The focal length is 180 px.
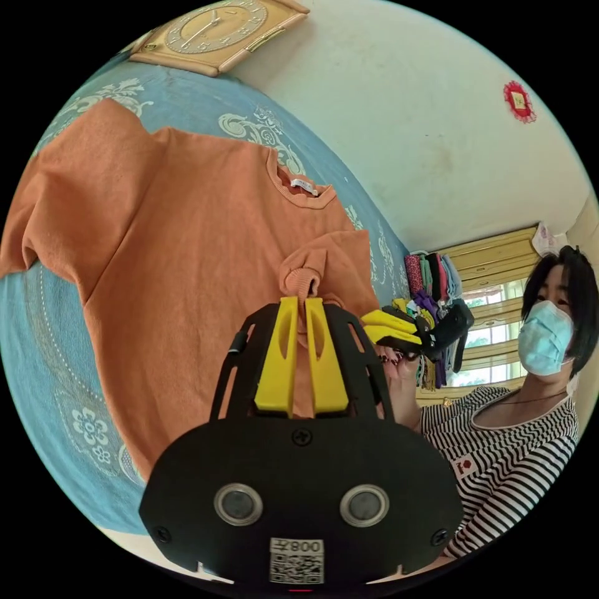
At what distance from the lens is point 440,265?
3.560ft

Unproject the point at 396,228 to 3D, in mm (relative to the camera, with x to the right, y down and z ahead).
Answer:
(709, -573, 1134)

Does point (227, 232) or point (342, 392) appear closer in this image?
point (342, 392)

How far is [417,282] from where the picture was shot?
1.136 meters

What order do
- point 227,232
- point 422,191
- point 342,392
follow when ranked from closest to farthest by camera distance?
point 342,392
point 227,232
point 422,191

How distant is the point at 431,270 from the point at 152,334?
154.1 cm

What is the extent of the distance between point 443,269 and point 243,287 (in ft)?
4.822

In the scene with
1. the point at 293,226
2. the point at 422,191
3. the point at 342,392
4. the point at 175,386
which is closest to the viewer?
the point at 342,392

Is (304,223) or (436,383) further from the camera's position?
(436,383)

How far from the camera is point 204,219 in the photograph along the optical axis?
175 millimetres

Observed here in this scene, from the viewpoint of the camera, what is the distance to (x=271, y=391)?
66mm

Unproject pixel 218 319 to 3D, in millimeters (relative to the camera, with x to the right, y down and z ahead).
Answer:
(-91, 15, 177)

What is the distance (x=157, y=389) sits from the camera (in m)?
0.116

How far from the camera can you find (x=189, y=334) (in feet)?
0.495

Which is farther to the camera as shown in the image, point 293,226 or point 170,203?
point 293,226

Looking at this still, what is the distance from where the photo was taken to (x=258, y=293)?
0.222m

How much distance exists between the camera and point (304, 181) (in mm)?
326

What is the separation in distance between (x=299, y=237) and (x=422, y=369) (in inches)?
27.33

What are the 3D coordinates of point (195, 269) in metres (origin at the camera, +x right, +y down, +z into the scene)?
(-0.113, -0.038, 0.164)

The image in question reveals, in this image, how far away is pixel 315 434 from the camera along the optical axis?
47mm

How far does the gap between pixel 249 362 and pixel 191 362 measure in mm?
114

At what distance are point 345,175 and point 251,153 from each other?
513mm

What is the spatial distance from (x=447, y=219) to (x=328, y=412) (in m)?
1.530
